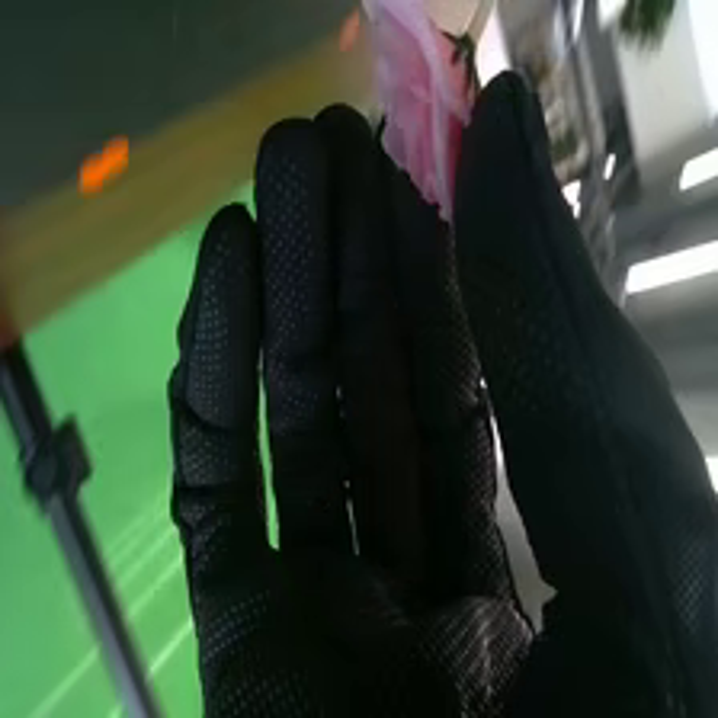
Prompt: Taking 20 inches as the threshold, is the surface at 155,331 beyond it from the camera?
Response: yes

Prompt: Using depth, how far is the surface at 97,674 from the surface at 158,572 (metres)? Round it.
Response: 0.21 metres

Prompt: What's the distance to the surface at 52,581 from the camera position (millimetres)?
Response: 884 millimetres

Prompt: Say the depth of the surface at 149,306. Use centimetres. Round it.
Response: 95 centimetres

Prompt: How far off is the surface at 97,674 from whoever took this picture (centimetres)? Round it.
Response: 92 centimetres

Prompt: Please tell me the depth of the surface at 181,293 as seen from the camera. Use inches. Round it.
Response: 39 inches

